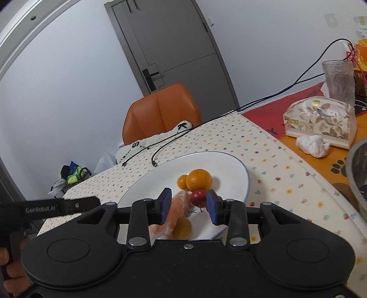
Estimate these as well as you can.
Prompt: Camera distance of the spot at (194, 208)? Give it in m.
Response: About 0.234 m.

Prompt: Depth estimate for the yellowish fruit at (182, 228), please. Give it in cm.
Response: About 18.5 cm.

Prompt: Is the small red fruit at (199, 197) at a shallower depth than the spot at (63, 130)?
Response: Yes.

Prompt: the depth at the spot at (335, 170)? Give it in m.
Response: About 0.176 m.

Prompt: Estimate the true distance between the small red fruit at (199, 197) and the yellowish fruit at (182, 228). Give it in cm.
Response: About 5.0 cm.

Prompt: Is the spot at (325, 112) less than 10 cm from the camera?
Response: No.

